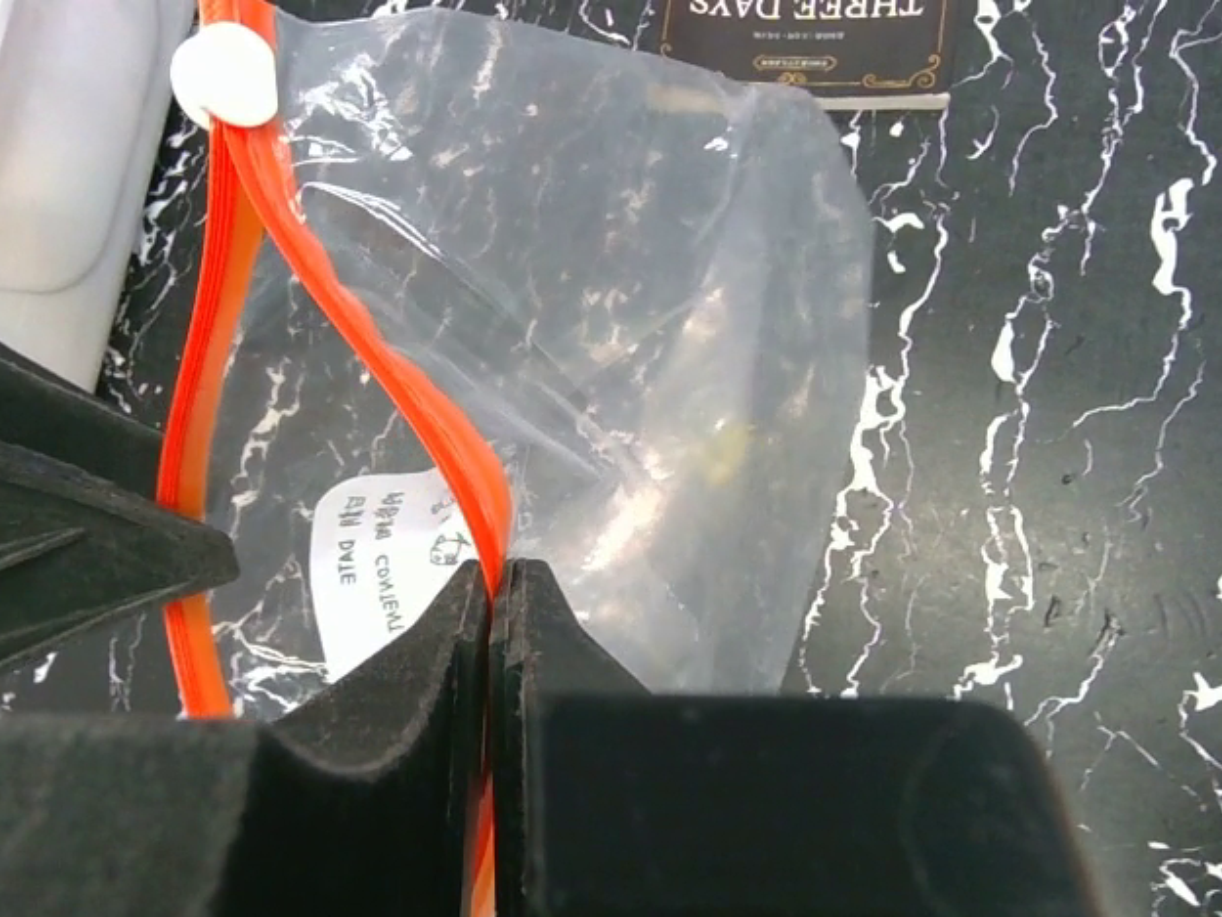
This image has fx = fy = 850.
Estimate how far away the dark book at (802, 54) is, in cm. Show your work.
Physical size ≈ 13.5 cm
Endpoints: (665, 54), (949, 54)
Apparent size = 949 - 665 = 284 px
Depth = focal length · physical size / apparent size = 850 · 13.5 / 284 = 40.4 cm
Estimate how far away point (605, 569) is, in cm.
40.7
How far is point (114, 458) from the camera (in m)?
0.23
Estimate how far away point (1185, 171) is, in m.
0.36
